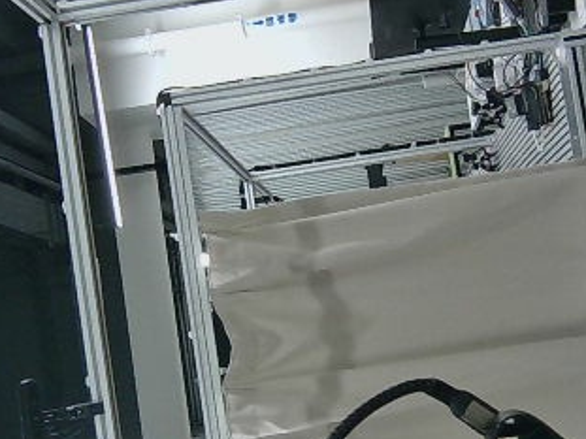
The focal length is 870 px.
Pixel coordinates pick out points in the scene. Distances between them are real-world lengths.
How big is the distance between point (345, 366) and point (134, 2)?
91.6 cm

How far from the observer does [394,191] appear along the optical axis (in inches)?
77.12

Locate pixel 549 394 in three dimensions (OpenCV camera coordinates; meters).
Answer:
(0.564, 0.386, 1.866)

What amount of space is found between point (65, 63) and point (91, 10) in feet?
0.315

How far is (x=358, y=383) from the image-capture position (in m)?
1.937

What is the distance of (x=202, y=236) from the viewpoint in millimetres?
2041

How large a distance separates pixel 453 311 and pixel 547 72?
0.647 metres

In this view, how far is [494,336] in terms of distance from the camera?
1901 millimetres

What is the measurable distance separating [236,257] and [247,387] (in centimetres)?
29.7

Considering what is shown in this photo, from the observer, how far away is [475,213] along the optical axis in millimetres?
1920

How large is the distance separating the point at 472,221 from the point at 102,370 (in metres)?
0.896

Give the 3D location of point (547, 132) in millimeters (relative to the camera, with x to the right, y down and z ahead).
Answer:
(639, -218, 2171)

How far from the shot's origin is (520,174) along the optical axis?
75.46 inches

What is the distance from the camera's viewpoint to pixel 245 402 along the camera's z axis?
1.963 m

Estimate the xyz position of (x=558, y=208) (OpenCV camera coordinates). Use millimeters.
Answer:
(585, -26, 1891)

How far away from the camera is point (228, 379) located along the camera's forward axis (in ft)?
6.488

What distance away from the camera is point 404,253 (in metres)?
1.944
